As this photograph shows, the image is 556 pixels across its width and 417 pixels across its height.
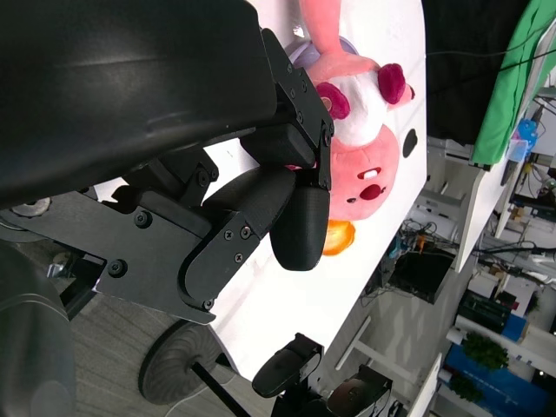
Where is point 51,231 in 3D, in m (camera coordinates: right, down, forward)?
(-0.045, 0.005, 0.067)

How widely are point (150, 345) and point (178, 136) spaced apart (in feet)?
4.396

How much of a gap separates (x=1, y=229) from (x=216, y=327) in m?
0.363

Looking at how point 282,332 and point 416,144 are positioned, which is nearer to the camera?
point 282,332

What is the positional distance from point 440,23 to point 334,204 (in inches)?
27.34

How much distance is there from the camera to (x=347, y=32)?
1.360 ft

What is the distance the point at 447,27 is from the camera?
2.648ft

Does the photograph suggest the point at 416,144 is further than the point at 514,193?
No

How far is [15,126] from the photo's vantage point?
49 millimetres

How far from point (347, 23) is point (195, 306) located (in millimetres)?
409

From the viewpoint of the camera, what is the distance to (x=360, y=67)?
30.4 cm

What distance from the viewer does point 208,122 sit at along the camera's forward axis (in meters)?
0.073

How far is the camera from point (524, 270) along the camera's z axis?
94.42 inches

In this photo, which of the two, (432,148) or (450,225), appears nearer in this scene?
(432,148)

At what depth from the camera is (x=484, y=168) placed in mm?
1042

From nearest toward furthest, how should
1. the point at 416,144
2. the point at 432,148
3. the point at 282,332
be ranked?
1. the point at 282,332
2. the point at 416,144
3. the point at 432,148

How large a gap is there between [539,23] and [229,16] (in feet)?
3.189

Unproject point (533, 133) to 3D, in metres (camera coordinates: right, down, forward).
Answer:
(0.936, -0.281, 1.270)

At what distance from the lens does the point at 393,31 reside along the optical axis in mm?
503

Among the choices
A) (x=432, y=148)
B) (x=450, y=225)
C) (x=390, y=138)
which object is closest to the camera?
(x=390, y=138)

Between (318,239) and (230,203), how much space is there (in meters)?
0.044

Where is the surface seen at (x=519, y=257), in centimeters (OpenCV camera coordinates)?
(164.5, 34.2, 237.5)

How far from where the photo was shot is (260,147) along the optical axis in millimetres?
132
